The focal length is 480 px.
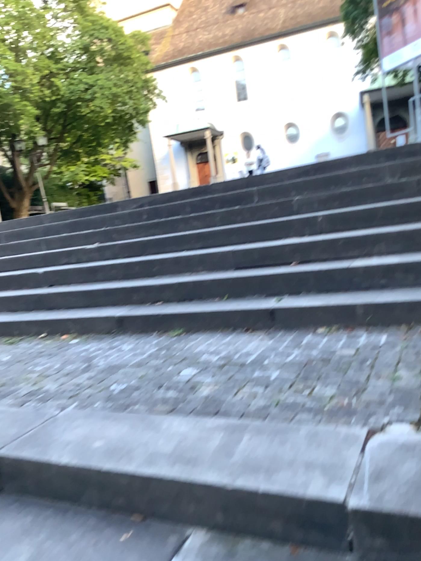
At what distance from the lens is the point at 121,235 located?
15.1 feet

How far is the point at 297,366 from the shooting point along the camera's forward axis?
215cm

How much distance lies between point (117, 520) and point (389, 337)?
1516 mm

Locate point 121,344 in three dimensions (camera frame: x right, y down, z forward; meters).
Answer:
(-0.58, 0.42, 3.14)

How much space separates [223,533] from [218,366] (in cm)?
111

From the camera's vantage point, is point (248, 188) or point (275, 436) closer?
point (275, 436)

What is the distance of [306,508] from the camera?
3.77 feet

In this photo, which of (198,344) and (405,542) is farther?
(198,344)

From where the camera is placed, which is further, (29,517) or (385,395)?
(385,395)

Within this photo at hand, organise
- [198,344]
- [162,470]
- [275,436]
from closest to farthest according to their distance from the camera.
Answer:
[162,470] < [275,436] < [198,344]

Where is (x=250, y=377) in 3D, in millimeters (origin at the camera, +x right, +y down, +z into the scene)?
(175, 428, 2093)

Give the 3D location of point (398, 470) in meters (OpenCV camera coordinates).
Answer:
(0.48, 0.48, 1.20)

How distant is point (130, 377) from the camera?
2.33 metres

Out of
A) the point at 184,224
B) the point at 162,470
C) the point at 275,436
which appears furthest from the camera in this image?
the point at 184,224

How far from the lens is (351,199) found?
3.68 m

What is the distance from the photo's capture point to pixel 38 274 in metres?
4.49

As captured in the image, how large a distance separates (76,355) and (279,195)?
2.31 meters

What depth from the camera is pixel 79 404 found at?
2040 mm

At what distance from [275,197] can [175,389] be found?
2604mm

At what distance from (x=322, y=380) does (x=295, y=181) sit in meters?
2.81

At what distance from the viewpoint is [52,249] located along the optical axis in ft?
16.0

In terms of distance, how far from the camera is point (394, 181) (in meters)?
3.60

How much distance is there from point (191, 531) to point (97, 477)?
1.08ft
